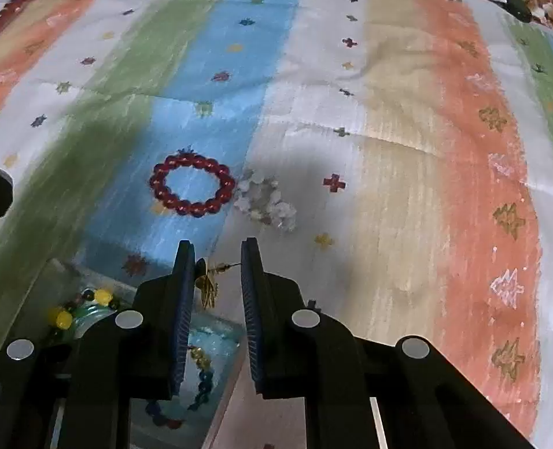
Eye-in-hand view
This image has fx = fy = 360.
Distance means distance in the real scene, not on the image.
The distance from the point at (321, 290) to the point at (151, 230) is 149 mm.
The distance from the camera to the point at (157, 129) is 339 mm.
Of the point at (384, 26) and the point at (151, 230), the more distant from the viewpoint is the point at (384, 26).
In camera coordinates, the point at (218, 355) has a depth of 247 mm.
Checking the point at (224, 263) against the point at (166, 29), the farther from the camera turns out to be the point at (166, 29).
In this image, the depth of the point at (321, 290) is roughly 275 mm.
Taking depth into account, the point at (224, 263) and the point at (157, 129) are 161 mm apart.
